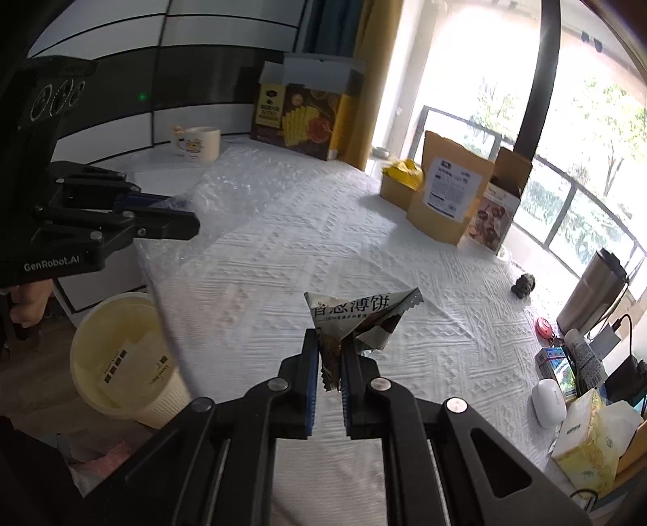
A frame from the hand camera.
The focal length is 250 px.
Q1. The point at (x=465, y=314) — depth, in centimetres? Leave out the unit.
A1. 28

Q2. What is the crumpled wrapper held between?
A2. The crumpled wrapper is held between the two black gripper jaws.

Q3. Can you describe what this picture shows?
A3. A black gripper holds a crumpled wrapper over a table with a white textured cover, with boxes, a mug and a tumbler on it, a bin beside it and a bright window behind.

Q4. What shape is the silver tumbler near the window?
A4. Roughly cylindrical

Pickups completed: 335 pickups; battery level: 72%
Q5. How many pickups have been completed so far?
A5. 335 pickups have been completed so far.

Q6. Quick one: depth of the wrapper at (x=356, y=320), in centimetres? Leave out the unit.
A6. 11

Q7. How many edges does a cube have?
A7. A cube has twelve edges.

